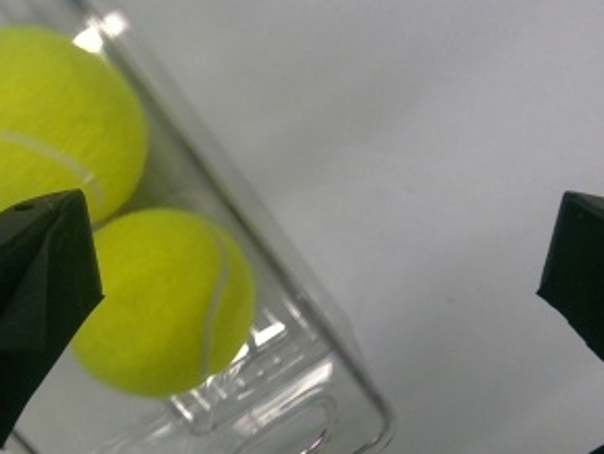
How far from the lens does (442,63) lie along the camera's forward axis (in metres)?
0.19

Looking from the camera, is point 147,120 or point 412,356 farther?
point 412,356

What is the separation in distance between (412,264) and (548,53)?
4.17 inches

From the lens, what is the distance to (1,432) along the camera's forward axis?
0.06 meters

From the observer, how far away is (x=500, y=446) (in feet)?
0.73

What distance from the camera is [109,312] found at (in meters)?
0.14

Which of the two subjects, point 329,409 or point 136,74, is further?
point 329,409

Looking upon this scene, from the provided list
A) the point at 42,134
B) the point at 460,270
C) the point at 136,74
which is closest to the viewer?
the point at 42,134

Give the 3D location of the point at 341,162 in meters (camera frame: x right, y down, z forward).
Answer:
(0.017, -0.028, 0.196)

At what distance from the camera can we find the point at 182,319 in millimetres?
149

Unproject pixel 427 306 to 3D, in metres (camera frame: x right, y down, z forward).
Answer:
(0.058, 0.037, 0.209)

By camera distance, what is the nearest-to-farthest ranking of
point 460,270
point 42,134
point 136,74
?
point 42,134 → point 136,74 → point 460,270

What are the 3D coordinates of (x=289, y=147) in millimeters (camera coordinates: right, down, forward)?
(-5, -34, 194)

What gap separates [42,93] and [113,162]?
0.03 metres

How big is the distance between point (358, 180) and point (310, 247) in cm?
3.6

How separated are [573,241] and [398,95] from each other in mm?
121

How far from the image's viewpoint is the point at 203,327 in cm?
15.2

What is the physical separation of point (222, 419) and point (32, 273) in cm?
16.9

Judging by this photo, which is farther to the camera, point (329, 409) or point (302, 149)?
point (329, 409)

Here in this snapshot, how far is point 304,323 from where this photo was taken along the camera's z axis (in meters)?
0.21

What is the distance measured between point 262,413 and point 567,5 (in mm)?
224

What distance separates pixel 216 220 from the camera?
0.20m

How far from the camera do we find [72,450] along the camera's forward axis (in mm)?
215
